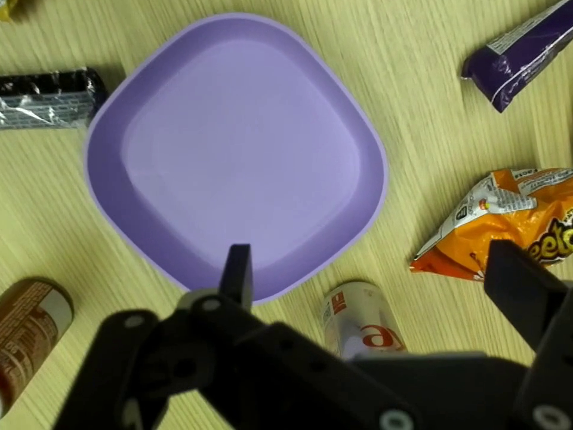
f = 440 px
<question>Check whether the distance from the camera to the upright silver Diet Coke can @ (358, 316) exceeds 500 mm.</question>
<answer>no</answer>
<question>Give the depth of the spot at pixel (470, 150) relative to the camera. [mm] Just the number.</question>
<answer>321</answer>
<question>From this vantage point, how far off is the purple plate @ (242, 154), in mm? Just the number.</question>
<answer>319</answer>
